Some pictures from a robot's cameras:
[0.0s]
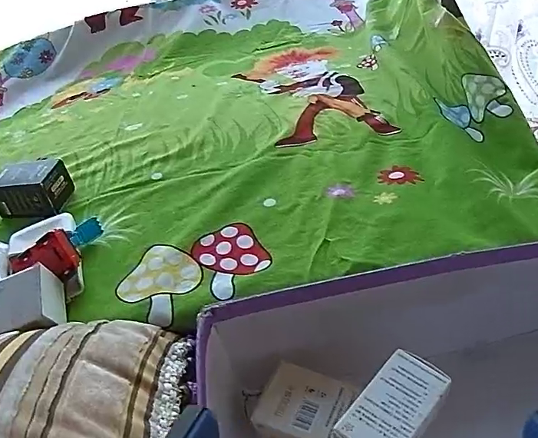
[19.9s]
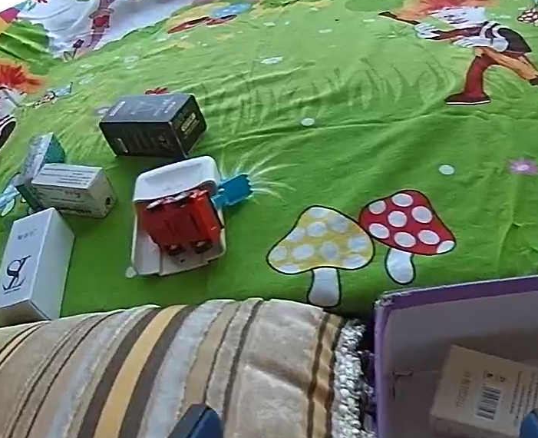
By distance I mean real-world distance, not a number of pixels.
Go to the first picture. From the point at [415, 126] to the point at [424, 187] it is 9.6 cm.
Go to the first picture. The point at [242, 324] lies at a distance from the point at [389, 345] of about 11.5 cm.
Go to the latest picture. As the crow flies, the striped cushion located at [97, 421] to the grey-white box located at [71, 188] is 22.9 cm.
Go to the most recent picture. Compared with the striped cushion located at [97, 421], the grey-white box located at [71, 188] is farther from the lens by 18.5 cm.
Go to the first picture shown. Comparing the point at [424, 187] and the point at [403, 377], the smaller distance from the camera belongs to the point at [403, 377].
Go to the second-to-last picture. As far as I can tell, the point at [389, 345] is 33.7 cm from the camera.
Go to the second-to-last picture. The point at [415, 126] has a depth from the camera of 43.6 cm.
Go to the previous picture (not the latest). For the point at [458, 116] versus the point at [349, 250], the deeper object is the point at [458, 116].
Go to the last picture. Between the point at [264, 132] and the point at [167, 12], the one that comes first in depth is the point at [264, 132].
